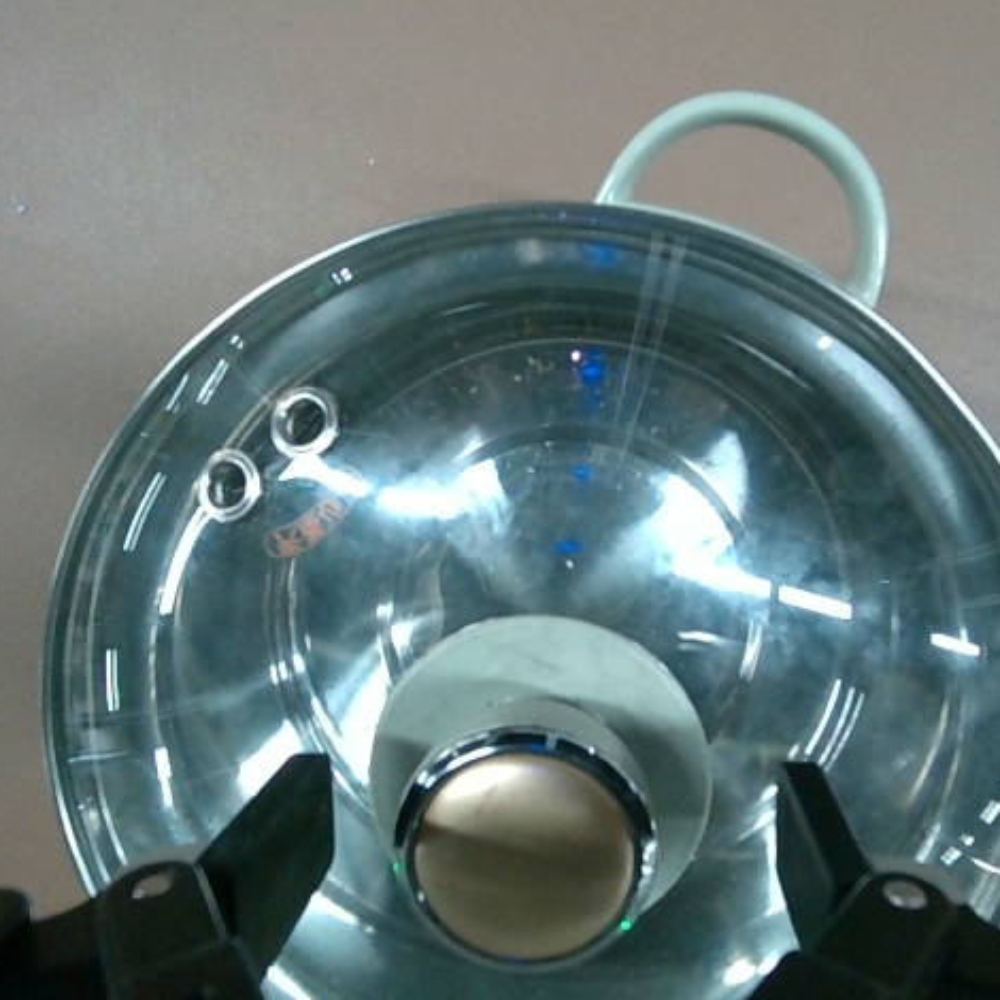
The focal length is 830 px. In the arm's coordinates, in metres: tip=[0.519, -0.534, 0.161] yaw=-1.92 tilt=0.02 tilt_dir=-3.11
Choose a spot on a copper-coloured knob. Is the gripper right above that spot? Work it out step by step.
Copper-coloured knob: pixel (526, 852)
Going straight down, the gripper lands at: (554, 810)
Offset right in the picture ≈ -0.003 m
Offset up in the picture ≈ 0.008 m (measured in the arm's xy plane; from this camera angle, the point appears below the landing spot)
Picture right, in the arm's axes = (cos(yaw), sin(yaw)) = (cos(-1.92), sin(-1.92)) = (-0.342, -0.940)
Picture up, in the arm's axes = (-sin(yaw), cos(yaw)) = (0.940, -0.342)
Move = offset right × picture right + offset up × picture up = -0.003 × (-0.342, -0.940) + 0.008 × (0.940, -0.342) = (0.009, 0.000) m
Goal = tip + move = (0.519, -0.534) + (0.009, 0.000) = (0.528, -0.534) m
Distance to move = √(0.009² + 0.000²) = 0.009 m
Lined up (within 0.02 m)? 0.009 < 0.02, so yes
